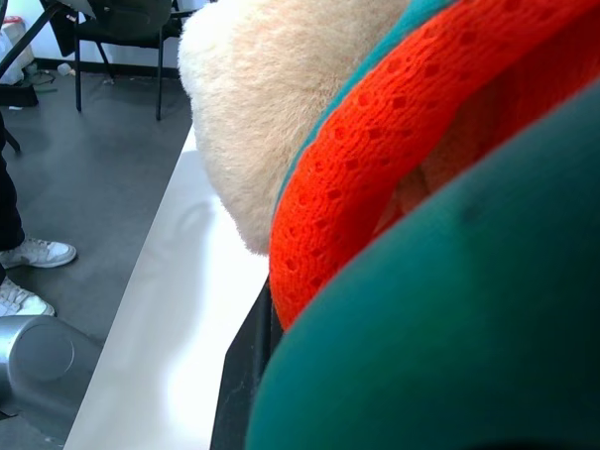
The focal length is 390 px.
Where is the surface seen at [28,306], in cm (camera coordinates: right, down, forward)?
(-71.8, 21.6, 100.2)

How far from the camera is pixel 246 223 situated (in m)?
0.08

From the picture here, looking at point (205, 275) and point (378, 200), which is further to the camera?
point (205, 275)

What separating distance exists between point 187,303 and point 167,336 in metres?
0.03

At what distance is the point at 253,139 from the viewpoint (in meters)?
0.08

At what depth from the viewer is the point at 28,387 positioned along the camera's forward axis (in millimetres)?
303

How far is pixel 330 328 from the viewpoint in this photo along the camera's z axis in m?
0.06

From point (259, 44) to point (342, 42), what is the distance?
1.5 centimetres

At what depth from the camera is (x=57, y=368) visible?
31.9 centimetres

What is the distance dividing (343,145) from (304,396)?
39 mm

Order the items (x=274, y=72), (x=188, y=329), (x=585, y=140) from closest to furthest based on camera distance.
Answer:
(x=585, y=140)
(x=274, y=72)
(x=188, y=329)

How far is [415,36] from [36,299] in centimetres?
122.3

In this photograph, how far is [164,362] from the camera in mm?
304

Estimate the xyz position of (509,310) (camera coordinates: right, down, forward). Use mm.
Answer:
(31, 13, 58)

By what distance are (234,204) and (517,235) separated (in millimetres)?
51

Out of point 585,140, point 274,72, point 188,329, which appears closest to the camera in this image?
point 585,140

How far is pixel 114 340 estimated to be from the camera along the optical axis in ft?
1.05

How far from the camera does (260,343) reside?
0.07 m

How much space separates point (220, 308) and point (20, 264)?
1061 mm

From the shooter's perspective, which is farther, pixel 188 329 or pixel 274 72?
pixel 188 329

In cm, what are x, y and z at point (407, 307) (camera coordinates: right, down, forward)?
(1.6, 1.2, 5.8)

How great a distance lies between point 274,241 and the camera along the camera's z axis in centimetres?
6.5
